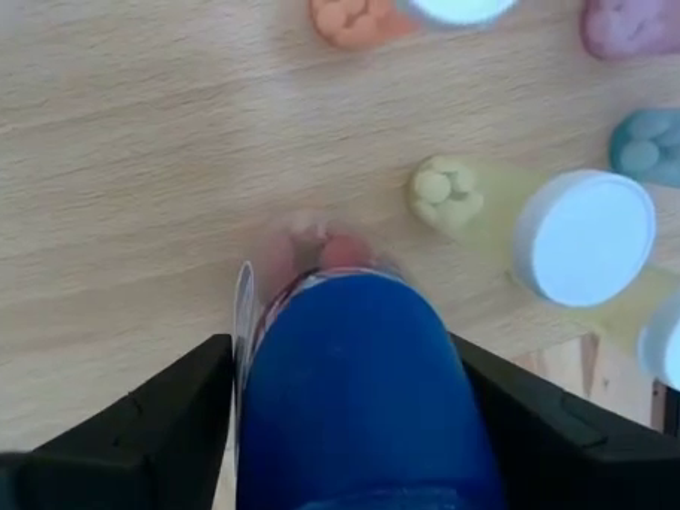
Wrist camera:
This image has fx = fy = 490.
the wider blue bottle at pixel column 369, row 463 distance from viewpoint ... 6 centimetres.
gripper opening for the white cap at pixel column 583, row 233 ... 3 centimetres.
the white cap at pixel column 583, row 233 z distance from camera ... 9 centimetres.
